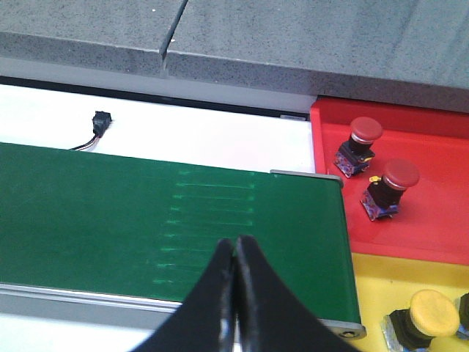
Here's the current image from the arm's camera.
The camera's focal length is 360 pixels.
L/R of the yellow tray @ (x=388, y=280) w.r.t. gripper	Right.
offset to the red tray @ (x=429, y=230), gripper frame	231 mm to the right, 149 mm down and 273 mm forward.
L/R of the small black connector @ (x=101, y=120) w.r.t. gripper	Left.
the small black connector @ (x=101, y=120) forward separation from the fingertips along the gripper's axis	401 mm.
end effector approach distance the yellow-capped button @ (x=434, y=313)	130 mm.
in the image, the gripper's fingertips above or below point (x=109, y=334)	Above.
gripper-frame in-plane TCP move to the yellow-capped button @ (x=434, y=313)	159 mm to the right and 140 mm down.
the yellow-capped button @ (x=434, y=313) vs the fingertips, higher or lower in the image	Lower.
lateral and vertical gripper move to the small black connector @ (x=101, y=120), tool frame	185 mm to the left and 44 mm down.
